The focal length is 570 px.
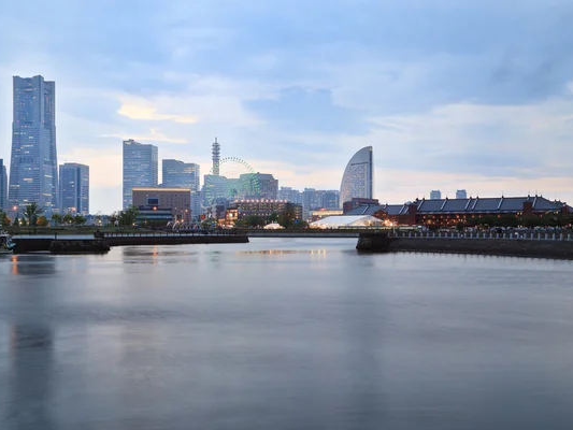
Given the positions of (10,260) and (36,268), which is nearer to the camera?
(36,268)

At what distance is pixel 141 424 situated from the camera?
47.3 feet

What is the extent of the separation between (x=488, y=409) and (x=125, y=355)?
13337mm

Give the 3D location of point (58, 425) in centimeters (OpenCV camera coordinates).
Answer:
(-571, 527, 1430)

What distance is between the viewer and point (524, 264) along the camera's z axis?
66121 millimetres

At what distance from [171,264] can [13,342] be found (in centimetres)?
4429

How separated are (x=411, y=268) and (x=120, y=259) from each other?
39.1 m

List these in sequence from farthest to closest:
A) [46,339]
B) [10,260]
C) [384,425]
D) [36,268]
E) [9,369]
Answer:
[10,260]
[36,268]
[46,339]
[9,369]
[384,425]

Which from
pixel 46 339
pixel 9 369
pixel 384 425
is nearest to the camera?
pixel 384 425

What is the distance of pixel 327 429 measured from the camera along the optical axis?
14030 mm

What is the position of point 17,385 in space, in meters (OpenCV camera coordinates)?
(-8.34, 5.29, 17.69)

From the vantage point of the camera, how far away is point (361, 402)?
1633cm

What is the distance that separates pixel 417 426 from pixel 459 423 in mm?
1114

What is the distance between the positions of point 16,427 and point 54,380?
166 inches

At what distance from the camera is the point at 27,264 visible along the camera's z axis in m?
67.5

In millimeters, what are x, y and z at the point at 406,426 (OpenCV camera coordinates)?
(3028, 5315, 14411)

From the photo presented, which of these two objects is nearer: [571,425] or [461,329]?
[571,425]

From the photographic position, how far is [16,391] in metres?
17.1

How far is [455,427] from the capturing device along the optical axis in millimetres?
14278

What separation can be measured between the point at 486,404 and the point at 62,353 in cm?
1563

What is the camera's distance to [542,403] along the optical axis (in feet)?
53.0

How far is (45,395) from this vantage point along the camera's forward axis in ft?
55.1

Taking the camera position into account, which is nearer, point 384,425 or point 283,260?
point 384,425
